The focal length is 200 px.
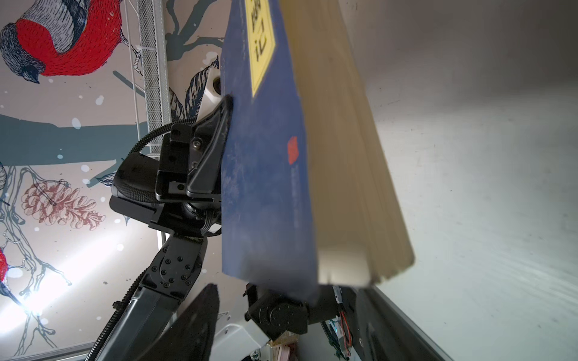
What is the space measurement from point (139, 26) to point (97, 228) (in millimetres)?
483

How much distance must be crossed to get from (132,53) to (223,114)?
0.556 meters

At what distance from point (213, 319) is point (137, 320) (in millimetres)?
243

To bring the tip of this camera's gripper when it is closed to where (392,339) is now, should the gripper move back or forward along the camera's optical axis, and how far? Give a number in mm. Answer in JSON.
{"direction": "back", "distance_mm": 30}

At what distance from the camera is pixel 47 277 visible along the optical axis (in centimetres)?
51.7

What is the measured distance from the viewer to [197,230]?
0.271 meters

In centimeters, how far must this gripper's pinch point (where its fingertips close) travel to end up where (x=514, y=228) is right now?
15.0

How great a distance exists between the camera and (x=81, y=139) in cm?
50.3

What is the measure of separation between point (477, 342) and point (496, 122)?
6.00 inches

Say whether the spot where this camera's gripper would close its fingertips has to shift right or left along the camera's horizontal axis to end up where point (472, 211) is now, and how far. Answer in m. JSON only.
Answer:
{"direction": "right", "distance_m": 0.139}

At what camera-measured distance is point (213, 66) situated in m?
0.556

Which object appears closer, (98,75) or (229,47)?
(229,47)

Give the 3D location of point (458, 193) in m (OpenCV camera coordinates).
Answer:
(0.134, 0.012, 0.160)

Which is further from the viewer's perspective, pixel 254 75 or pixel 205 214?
pixel 205 214

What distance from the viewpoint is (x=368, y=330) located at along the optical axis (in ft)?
0.269

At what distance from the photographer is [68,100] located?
1.602 feet

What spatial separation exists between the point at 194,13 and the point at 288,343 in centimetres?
90.7

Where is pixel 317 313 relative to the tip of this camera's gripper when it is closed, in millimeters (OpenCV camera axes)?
(47, 149, 225)

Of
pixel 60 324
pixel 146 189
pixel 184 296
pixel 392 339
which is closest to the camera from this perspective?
pixel 392 339

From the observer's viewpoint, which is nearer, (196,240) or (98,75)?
(196,240)

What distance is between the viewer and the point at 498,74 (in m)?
0.132

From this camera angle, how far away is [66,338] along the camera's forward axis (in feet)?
1.775

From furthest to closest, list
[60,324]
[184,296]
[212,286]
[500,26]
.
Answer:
[60,324]
[184,296]
[500,26]
[212,286]

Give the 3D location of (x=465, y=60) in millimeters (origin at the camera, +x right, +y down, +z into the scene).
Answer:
(131, -81, 150)

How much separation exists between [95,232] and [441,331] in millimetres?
733

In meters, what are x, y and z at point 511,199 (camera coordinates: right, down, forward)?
(0.143, 0.013, 0.130)

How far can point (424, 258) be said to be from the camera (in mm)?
192
